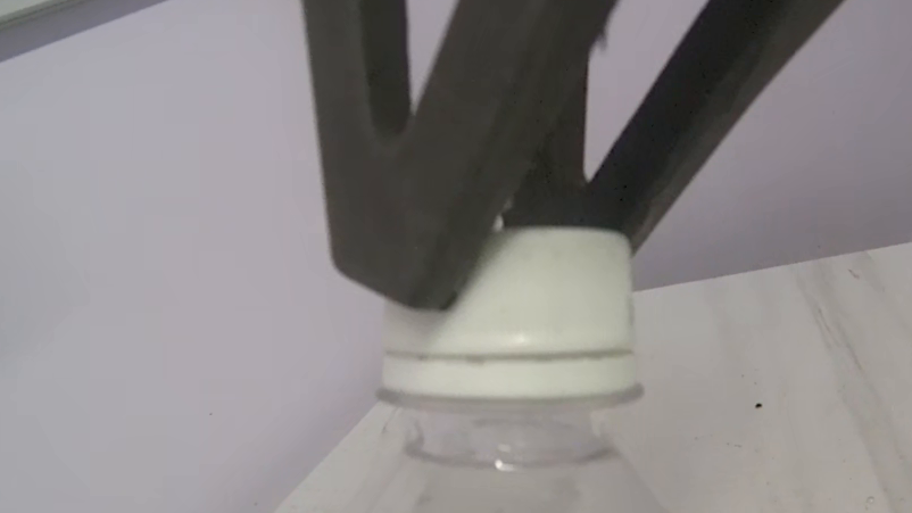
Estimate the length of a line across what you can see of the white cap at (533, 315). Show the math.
Actual size ≈ 2.6 cm
Opposite edges: (386, 322), (632, 311)
Apparent size = √((632 − 386)² + (322 − 311)²) = 246 px
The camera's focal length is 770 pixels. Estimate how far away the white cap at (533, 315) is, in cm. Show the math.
Depth = focal length × actual size ÷ apparent size = 770 × 2.6 ÷ 246 = 8.1 cm
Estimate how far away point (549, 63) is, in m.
0.07
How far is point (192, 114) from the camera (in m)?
0.62
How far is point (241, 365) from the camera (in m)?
0.63
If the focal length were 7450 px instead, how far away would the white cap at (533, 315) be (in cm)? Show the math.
Depth = focal length × actual size ÷ apparent size = 7450 × 2.6 ÷ 246 = 78.7 cm
